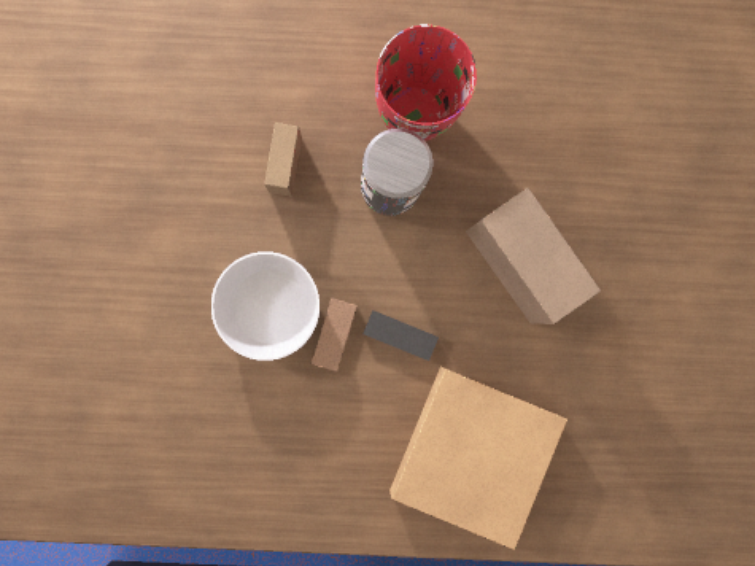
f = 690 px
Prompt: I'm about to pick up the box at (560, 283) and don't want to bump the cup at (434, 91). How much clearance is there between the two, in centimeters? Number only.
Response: 9.3

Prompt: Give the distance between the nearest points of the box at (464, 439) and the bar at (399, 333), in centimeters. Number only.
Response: 1.6

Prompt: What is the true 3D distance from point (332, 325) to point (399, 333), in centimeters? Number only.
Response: 7.3

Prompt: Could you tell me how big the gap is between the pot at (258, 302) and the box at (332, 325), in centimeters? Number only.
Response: 1.2

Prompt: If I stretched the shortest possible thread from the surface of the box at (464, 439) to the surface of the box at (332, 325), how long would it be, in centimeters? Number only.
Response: 10.4

